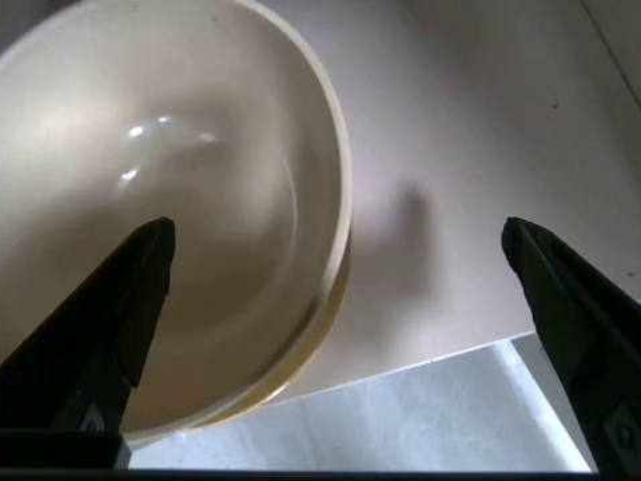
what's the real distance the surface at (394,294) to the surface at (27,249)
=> I get 14.9 centimeters.
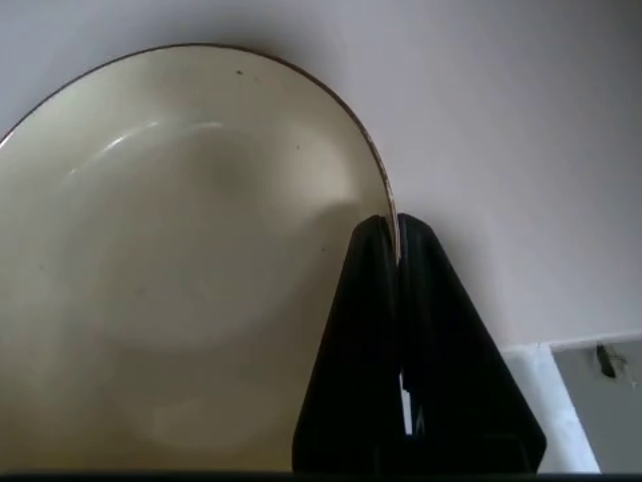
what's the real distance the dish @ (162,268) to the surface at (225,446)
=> I get 6.7 centimeters.
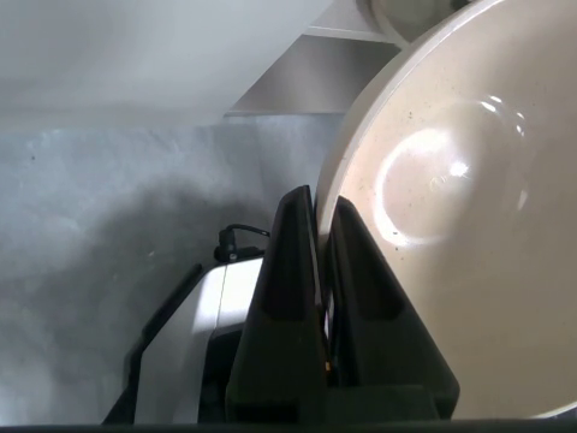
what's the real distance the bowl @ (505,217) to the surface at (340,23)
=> I get 35.1 centimeters.
